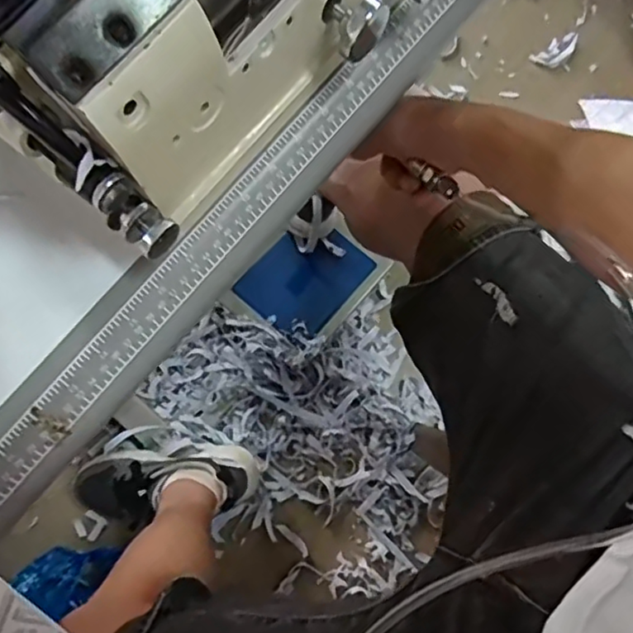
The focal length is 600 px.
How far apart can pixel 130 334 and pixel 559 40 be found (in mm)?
1124

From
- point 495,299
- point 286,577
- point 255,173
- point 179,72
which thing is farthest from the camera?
point 286,577

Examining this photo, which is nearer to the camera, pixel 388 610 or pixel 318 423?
pixel 388 610

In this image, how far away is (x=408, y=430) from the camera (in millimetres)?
1006

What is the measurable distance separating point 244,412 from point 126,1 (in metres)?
0.818

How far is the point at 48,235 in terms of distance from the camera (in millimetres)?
363

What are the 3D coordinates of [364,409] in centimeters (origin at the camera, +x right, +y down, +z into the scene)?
(8.0, 15.7, 101.7)

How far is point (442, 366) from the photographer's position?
550 mm

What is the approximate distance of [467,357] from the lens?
0.526m

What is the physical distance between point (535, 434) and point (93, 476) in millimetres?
697

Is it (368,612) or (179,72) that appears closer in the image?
(179,72)

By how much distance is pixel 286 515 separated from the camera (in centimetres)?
99.2

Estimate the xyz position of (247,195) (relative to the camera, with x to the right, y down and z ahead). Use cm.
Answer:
(-4.2, -7.4, 37.0)

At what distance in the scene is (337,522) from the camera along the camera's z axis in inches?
39.00

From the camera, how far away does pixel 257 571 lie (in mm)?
972

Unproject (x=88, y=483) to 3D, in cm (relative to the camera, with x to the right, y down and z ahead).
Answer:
(-34.8, 25.3, 91.5)

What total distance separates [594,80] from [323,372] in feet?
2.491

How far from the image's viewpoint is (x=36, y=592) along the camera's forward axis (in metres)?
0.918

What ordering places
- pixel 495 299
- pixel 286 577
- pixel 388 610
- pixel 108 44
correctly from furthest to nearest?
1. pixel 286 577
2. pixel 495 299
3. pixel 388 610
4. pixel 108 44

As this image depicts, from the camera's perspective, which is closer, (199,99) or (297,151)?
(199,99)

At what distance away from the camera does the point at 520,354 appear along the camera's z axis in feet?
1.631

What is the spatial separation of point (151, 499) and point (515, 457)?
536mm

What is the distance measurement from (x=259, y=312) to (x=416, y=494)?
1.300ft
